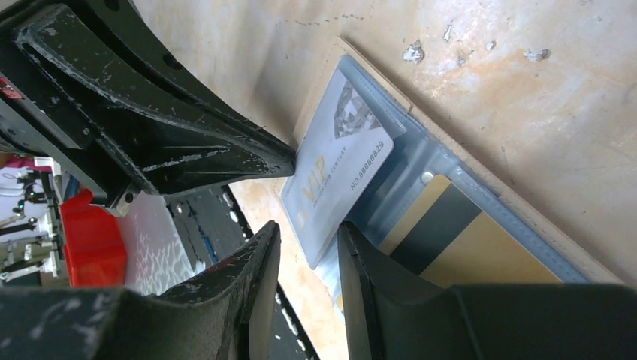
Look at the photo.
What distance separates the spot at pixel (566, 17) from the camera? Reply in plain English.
The spot at pixel (566, 17) sits 9.1 cm from the camera.
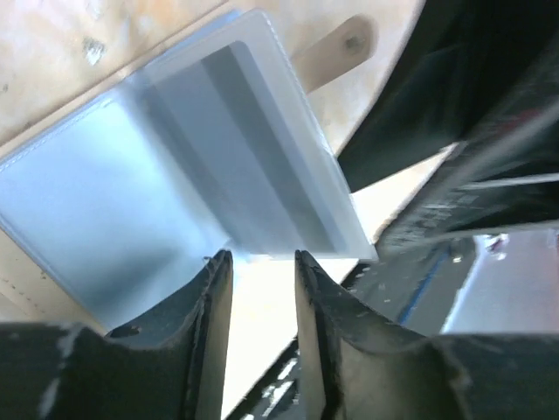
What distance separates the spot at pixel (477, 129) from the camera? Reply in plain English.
The spot at pixel (477, 129) sits 12.5 cm from the camera.
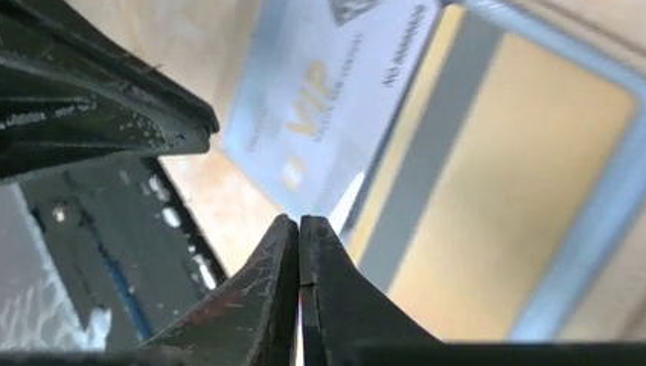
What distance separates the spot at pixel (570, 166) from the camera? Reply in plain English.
The spot at pixel (570, 166) sits 15.7 cm from the camera.
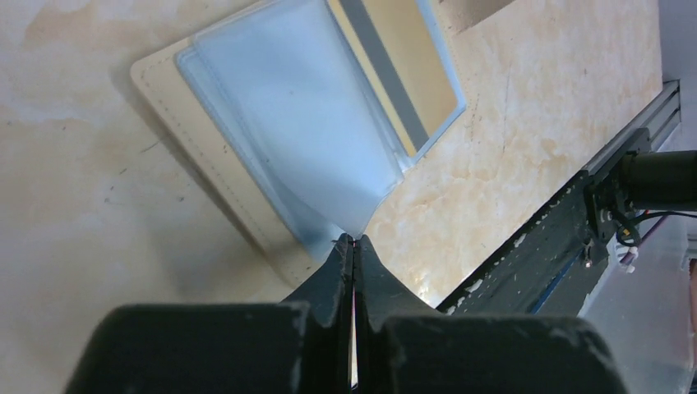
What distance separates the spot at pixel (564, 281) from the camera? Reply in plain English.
The spot at pixel (564, 281) sits 31.0 cm from the camera.
